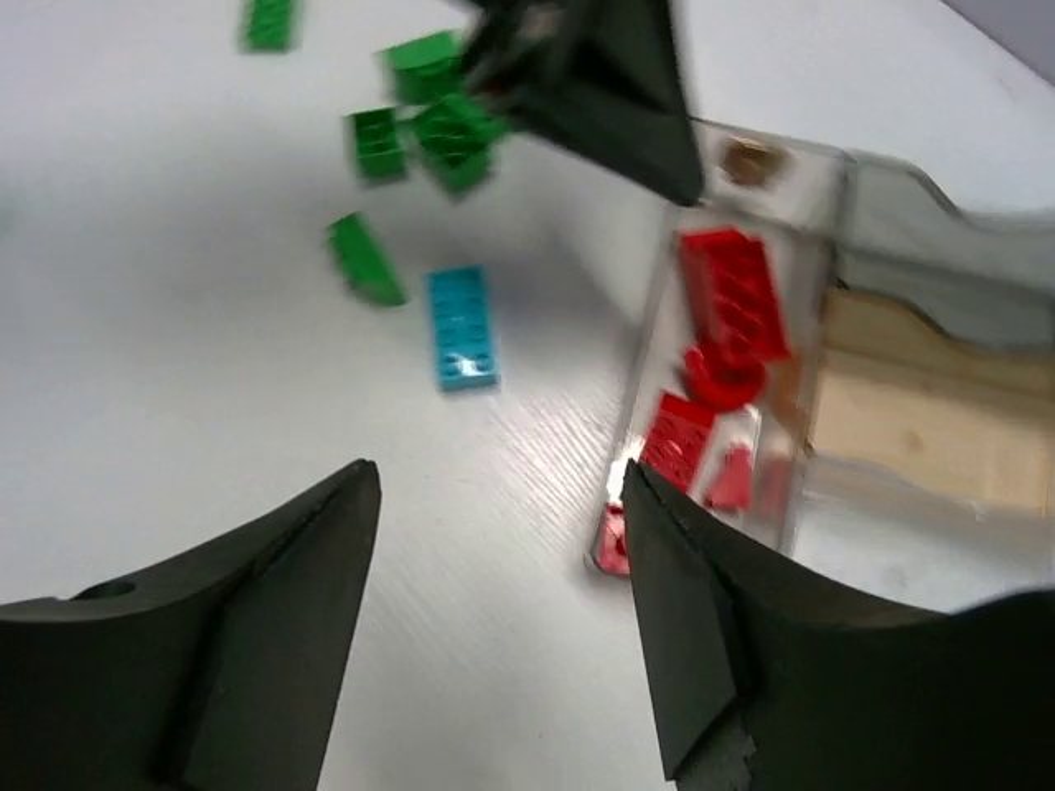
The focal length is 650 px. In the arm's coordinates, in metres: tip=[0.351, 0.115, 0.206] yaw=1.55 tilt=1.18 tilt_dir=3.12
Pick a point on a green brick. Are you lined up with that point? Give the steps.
Green brick: pixel (365, 264)
Where the gripper would land, going straight down: (507, 546)
Error right in the picture ≈ -0.079 m
Error up in the picture ≈ 0.141 m
Picture right, in the arm's axes = (cos(yaw), sin(yaw)) = (cos(1.55), sin(1.55)) = (0.021, 1.000)
Picture up, in the arm's axes = (-sin(yaw), cos(yaw)) = (-1.000, 0.021)
Move = error right × picture right + error up × picture up = -0.079 × (0.021, 1.000) + 0.141 × (-1.000, 0.021) = (-0.143, -0.076) m
Goal = tip + move = (0.351, 0.115) + (-0.143, -0.076) = (0.208, 0.039) m
Length of the move = √((-0.143)² + (-0.076)²) = 0.162 m
Lined up (within 0.02 m)? 0.162 ≥ 0.02, so no
